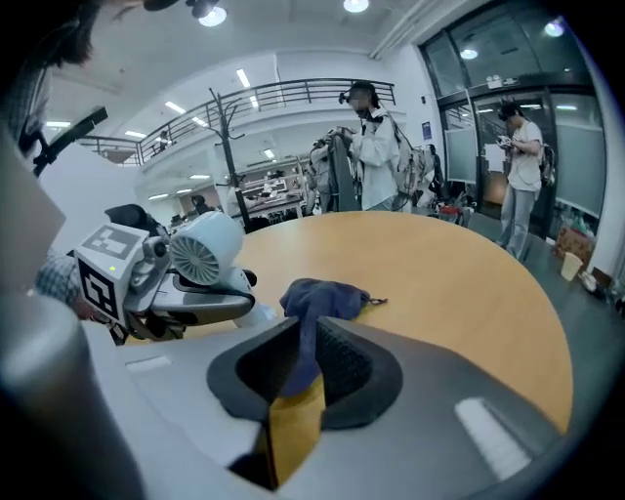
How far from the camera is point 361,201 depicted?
3.007 feet

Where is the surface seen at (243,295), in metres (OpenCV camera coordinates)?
(-0.068, 0.053, 0.139)

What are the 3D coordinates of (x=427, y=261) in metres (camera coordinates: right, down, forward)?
(0.257, 0.038, 0.273)

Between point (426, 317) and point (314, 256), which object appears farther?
point (314, 256)

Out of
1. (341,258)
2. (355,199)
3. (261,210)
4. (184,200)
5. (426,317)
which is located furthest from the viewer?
(184,200)

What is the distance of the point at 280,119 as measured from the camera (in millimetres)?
2689

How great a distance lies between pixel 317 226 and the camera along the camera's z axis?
62.5 centimetres

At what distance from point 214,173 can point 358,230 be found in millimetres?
3797

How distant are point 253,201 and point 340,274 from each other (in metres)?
1.90

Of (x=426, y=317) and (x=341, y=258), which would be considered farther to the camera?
(x=341, y=258)

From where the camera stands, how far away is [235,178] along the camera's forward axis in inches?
33.85

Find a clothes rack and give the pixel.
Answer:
(337, 171)

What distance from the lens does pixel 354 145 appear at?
79.0cm

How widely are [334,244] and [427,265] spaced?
0.25 meters

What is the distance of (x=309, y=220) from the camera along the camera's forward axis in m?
0.73

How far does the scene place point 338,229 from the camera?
1.786ft

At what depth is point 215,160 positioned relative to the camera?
2.80 m

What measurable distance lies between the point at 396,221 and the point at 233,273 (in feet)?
1.86
